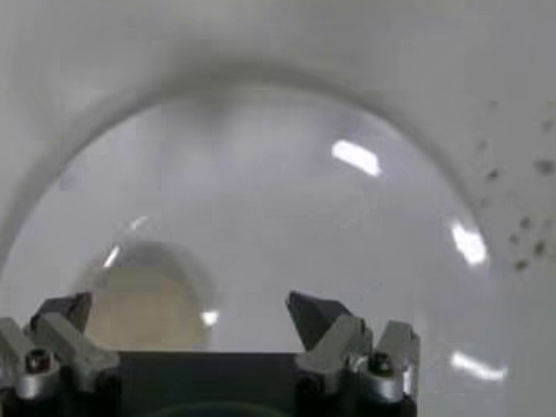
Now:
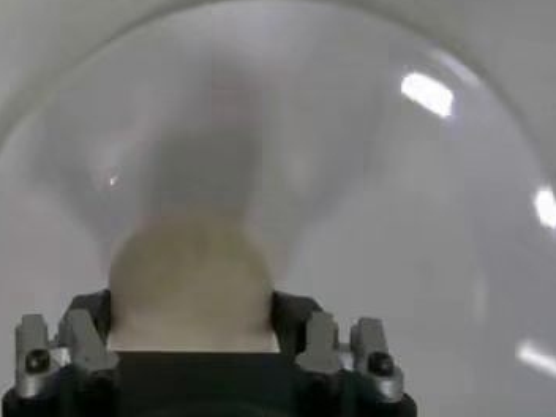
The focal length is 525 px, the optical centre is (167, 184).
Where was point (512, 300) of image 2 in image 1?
[448, 315]
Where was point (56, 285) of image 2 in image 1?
hidden
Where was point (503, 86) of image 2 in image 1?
[425, 135]
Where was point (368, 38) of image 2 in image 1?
[307, 109]
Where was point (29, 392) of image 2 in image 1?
on the gripper
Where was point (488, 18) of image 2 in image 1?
[407, 80]
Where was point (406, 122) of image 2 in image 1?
[345, 173]
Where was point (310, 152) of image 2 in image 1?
[268, 203]
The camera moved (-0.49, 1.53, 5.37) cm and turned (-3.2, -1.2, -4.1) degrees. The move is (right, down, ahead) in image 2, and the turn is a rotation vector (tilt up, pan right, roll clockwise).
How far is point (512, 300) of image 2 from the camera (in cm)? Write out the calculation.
In image 1: (448, 315)
Lens distortion: small
Without the rotation = (448, 315) rotated by (3.2, 1.2, 4.1) degrees = (449, 306)
Disparity in x = 449 - 512 = -63 px
Pixels from centre = 449 - 167 = 282 px
Depth = (focal length × move right - pixels from centre × move ahead) / disparity = (525 × (-0.49) - 282 × 5.37) / (-63) = (-257.25 - 1514.34) / (-63) = -1771.59 / (-63) = 28.1 cm
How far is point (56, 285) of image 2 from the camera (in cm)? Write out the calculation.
In image 1: hidden, so can't triangulate
Depth ≈ 26.4 cm
